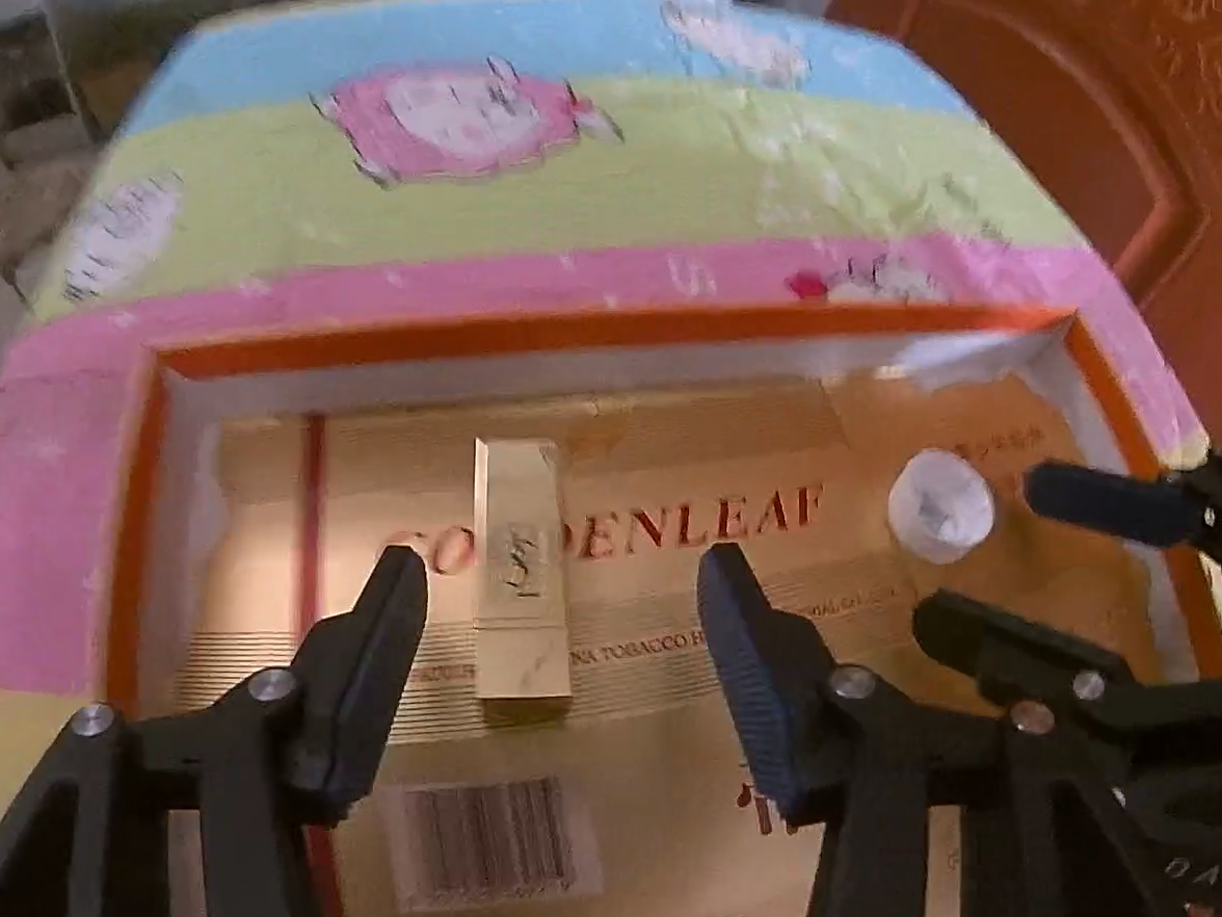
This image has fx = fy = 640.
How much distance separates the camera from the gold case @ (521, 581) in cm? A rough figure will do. 12
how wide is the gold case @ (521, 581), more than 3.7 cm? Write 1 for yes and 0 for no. 0
